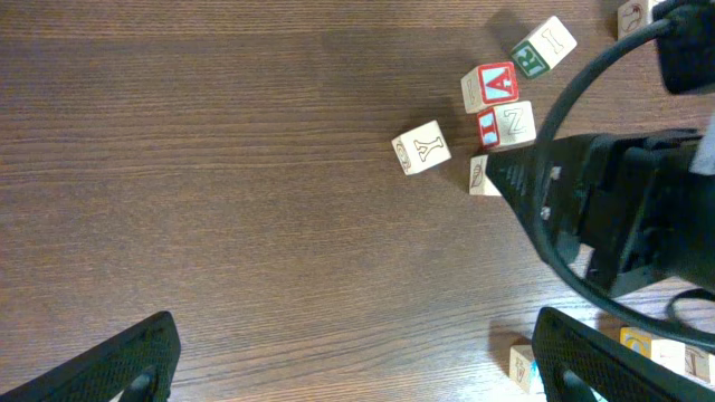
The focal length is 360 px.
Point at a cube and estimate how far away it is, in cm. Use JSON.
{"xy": [540, 51], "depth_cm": 27.7}
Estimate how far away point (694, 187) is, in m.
0.145
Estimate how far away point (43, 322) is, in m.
0.264
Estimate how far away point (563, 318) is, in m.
0.084
